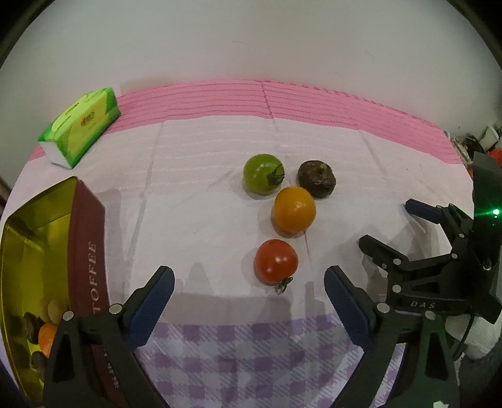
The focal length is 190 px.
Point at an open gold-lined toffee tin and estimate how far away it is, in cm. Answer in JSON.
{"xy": [88, 238], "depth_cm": 12.1}
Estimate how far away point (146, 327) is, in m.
0.069
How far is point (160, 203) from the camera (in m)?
0.171
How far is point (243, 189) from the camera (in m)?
0.185
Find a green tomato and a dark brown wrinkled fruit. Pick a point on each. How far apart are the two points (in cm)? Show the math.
Green tomato: pixel (264, 173), depth ~ 16.0 cm
Dark brown wrinkled fruit: pixel (316, 179), depth ~ 17.2 cm
Offset across the image ~ 5.1 cm
Depth offset = 17.2 - 16.0 = 1.2 cm
Distance = sqrt(offset across the image**2 + depth offset**2) = sqrt(5.1**2 + 1.2**2) = 5.2 cm
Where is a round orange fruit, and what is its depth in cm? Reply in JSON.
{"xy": [293, 209], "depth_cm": 14.4}
